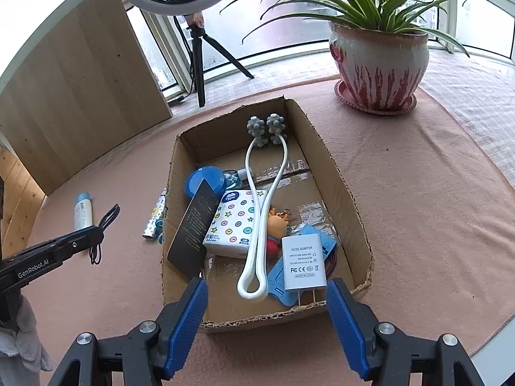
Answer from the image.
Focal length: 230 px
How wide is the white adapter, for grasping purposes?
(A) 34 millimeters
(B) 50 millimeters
A
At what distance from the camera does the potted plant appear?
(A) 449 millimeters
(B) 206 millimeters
B
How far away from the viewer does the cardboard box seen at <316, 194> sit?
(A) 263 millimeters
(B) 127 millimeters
A
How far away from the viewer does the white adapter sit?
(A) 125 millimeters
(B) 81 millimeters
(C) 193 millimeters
C
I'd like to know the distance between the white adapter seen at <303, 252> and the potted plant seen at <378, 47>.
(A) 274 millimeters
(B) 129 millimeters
A
